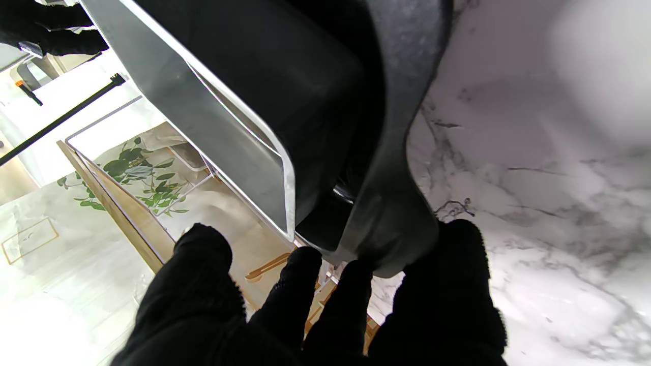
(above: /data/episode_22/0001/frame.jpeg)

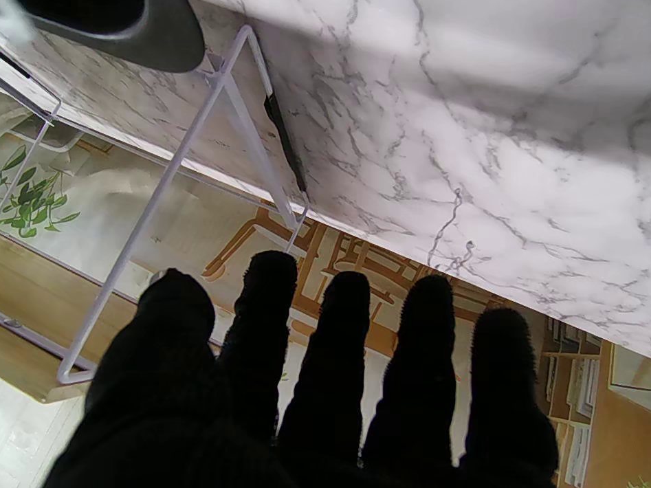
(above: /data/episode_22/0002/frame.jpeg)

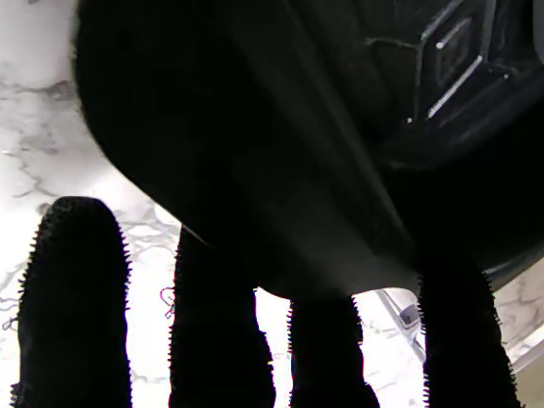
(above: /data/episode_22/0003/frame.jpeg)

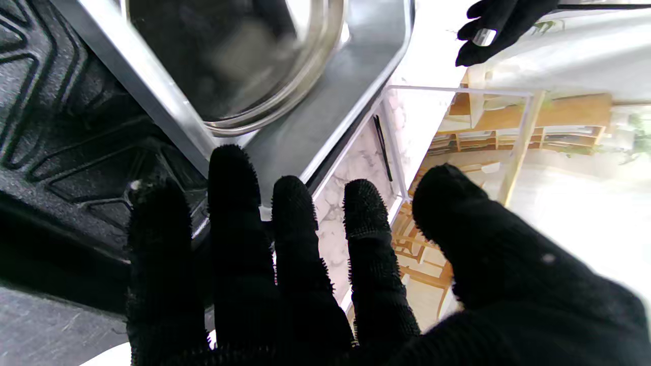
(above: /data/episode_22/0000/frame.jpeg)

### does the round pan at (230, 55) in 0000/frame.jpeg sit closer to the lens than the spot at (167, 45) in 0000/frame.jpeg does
Nope.

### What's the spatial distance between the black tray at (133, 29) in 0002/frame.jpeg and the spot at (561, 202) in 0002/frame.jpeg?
Around 8.1 in.

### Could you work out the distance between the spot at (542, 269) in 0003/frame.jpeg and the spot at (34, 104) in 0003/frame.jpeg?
Around 14.2 in.

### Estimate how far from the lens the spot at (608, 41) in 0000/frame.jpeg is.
Around 35.6 in.

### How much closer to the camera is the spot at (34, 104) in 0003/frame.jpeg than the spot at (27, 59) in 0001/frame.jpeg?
40.1 in.

